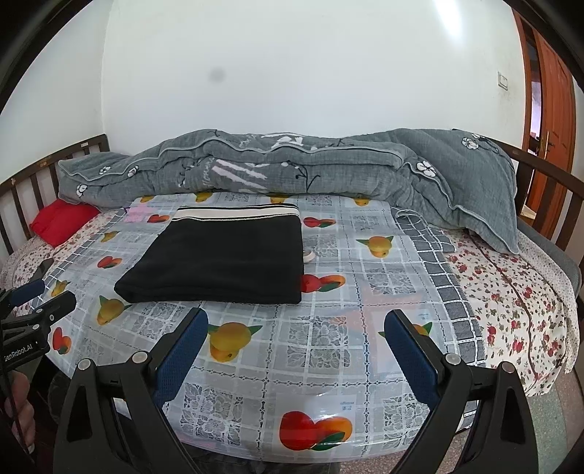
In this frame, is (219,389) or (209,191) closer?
(219,389)

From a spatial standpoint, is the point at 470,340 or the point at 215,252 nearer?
the point at 470,340

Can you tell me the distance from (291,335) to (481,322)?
31.0cm

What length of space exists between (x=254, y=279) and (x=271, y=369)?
13.7cm

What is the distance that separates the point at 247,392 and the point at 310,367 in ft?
0.269

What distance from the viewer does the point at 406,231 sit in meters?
0.526

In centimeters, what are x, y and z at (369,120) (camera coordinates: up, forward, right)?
(51.7, 77.3, 29.9)

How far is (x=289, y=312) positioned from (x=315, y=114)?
79.4cm

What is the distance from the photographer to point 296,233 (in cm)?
40.8

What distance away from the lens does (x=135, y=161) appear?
66.7cm

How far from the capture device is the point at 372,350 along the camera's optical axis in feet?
0.839

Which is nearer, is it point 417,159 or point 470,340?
point 470,340

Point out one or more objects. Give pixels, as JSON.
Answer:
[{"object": "wooden bed rail", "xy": [548, 168]}, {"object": "orange door", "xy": [551, 98]}]

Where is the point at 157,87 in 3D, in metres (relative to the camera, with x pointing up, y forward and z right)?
(0.787, 0.728, -0.679)

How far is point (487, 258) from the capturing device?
41.8cm

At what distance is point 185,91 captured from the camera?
29.57 inches

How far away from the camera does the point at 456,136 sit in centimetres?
55.7

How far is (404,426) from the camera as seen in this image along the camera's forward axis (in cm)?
18.3
